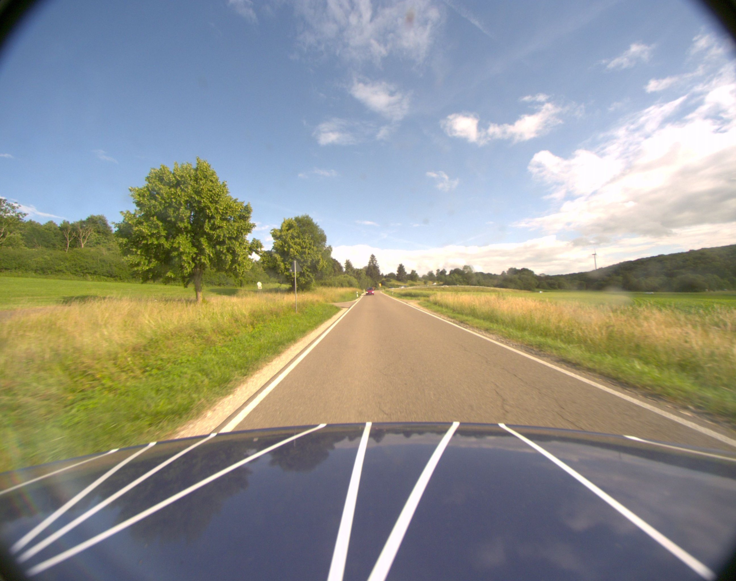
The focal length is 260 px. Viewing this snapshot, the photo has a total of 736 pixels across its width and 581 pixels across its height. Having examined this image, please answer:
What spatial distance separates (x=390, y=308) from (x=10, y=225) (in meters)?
72.6

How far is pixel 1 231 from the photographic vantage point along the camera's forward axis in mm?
45438

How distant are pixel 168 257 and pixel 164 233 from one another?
6.46 feet

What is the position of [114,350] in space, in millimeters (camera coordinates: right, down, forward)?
(-5750, 1280, 5840)

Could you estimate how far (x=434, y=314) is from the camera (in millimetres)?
15633

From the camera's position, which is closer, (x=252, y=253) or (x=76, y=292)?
(x=252, y=253)

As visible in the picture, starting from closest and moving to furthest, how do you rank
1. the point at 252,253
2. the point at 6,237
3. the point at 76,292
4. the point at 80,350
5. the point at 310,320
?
1. the point at 80,350
2. the point at 310,320
3. the point at 252,253
4. the point at 76,292
5. the point at 6,237

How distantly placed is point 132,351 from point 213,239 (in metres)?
12.5

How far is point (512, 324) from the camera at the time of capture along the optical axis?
34.4 ft

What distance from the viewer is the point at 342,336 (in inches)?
367

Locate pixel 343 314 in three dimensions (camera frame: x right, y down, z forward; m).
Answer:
(-1.81, 1.44, 17.98)

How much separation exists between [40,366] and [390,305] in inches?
819

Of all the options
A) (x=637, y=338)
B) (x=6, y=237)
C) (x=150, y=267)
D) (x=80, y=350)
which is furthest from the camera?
(x=6, y=237)

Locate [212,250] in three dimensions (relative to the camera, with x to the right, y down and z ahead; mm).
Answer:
(-9938, -2722, 16354)

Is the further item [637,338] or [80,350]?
[637,338]

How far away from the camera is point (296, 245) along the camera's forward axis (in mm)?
36229

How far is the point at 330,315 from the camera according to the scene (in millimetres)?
15981

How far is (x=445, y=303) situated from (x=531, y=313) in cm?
959

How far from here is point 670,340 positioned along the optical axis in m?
5.79

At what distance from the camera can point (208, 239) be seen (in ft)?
58.9

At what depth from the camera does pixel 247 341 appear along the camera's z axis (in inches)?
325

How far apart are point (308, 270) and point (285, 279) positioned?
340 centimetres

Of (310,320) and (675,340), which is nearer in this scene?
(675,340)
